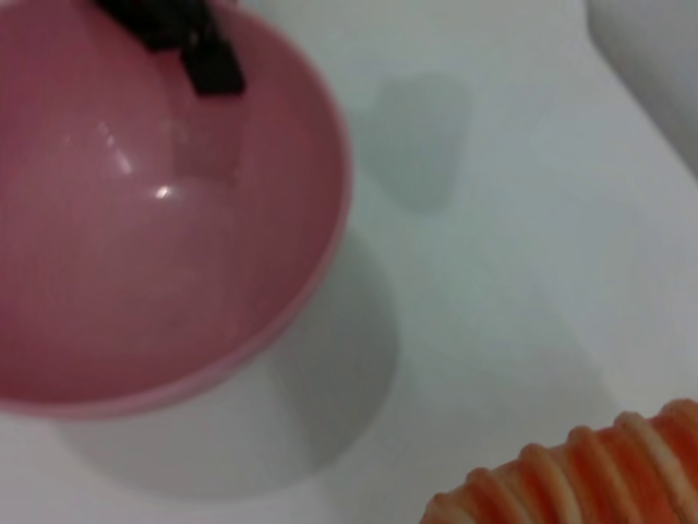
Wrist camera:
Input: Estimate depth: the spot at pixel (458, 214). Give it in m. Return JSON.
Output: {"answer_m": 0.355}
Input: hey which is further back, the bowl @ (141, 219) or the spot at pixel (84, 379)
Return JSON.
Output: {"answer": "bowl @ (141, 219)"}
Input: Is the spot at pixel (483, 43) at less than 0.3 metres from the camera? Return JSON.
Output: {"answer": false}
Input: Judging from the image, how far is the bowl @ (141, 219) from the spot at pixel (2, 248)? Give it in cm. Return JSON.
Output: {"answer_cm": 5.9}
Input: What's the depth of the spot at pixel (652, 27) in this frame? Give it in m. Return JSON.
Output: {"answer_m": 0.454}
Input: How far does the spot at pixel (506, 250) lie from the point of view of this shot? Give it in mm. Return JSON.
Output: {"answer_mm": 349}
